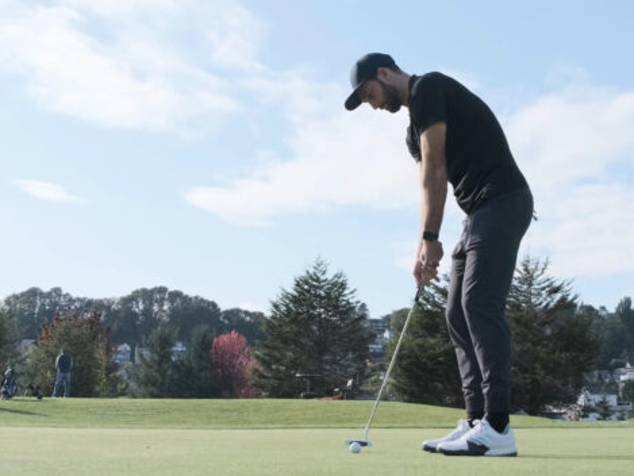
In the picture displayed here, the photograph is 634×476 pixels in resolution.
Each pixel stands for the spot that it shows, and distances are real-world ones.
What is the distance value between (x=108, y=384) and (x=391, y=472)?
53.3 metres

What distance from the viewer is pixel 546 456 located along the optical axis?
13.9 feet

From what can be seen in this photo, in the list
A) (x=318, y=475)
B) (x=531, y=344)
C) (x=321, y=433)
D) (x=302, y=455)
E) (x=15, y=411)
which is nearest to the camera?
(x=318, y=475)

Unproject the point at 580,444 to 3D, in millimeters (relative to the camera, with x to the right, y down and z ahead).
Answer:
(1932, 1513, 5844)

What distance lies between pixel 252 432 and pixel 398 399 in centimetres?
3857

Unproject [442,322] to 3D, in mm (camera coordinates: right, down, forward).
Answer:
(7261, 4876, 46539)

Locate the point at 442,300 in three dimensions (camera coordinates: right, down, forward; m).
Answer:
(7.54, 3.77, 48.30)

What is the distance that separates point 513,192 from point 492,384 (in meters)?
1.10

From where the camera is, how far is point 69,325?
5200 centimetres

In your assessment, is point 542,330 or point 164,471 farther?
point 542,330

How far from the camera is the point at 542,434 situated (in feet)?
26.4

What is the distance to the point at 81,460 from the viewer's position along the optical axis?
12.2 ft

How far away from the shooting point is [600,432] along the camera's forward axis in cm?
911

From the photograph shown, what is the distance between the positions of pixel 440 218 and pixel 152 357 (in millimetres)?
69668

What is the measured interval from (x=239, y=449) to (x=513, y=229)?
78.4 inches

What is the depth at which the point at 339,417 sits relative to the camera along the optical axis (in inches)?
841

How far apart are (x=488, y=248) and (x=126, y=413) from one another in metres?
20.4

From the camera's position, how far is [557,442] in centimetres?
609

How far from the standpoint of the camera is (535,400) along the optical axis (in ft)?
146

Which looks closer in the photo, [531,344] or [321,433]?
[321,433]

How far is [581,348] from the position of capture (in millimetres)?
45464

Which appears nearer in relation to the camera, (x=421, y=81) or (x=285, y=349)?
(x=421, y=81)

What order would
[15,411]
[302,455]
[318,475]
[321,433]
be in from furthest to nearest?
[15,411]
[321,433]
[302,455]
[318,475]
